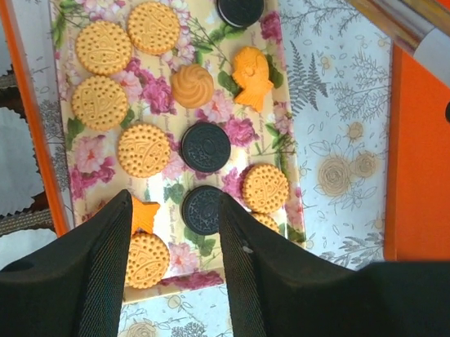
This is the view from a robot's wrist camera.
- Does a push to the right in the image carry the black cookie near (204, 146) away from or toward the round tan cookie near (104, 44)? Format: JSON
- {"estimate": "away from"}
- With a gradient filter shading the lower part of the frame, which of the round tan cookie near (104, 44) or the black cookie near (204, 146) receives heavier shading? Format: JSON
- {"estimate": "the black cookie"}
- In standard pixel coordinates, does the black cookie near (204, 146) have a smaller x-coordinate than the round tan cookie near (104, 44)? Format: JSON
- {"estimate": "no"}
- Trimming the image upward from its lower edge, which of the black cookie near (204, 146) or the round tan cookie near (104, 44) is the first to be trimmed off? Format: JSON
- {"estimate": "the black cookie"}
